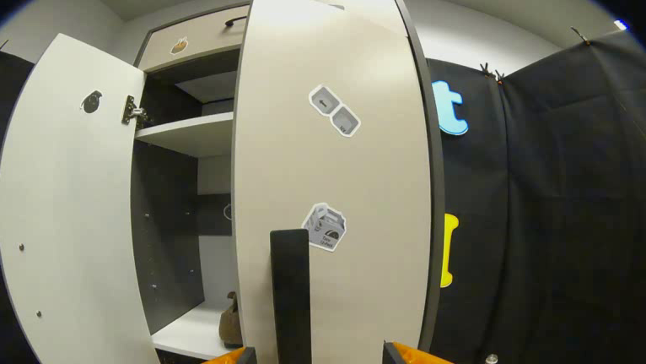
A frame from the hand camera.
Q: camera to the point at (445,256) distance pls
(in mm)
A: 974
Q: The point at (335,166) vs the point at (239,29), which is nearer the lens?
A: point at (335,166)
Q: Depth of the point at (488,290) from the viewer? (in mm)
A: 955
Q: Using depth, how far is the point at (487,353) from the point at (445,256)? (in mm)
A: 642
